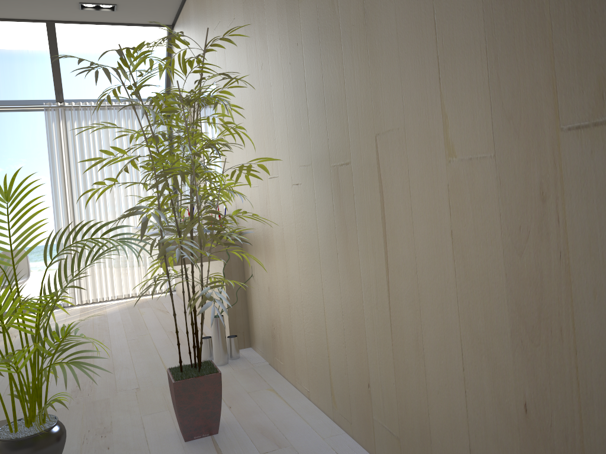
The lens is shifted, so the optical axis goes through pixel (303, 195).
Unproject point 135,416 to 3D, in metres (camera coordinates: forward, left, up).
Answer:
(2.49, 0.80, -1.05)

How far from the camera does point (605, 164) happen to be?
975mm

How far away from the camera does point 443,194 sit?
143cm

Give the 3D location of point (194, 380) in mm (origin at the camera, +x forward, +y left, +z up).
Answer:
(2171, 448, -767)

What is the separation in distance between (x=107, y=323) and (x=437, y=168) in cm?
390

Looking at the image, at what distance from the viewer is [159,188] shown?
224 inches

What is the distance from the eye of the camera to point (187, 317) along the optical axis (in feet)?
14.8

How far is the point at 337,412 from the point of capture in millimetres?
2221

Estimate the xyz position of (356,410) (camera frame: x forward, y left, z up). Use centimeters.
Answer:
(205, -21, -84)

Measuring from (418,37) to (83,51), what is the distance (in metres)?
15.5

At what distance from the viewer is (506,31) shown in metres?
1.17

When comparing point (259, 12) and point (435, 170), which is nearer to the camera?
point (435, 170)

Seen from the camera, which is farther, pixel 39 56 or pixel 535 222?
pixel 39 56

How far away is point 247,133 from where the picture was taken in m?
3.12

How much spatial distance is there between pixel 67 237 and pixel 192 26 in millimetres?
2807

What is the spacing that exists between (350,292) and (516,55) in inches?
44.8

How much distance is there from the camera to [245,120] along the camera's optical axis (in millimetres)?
3144

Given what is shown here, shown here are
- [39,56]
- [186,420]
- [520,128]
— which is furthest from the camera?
[39,56]

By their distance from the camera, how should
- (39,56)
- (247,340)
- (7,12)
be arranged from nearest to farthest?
1. (247,340)
2. (7,12)
3. (39,56)

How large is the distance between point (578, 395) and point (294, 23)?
1.81 meters

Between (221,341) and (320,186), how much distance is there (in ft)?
4.66

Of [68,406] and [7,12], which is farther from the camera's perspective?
[7,12]

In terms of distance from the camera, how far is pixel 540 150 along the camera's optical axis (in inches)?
43.8
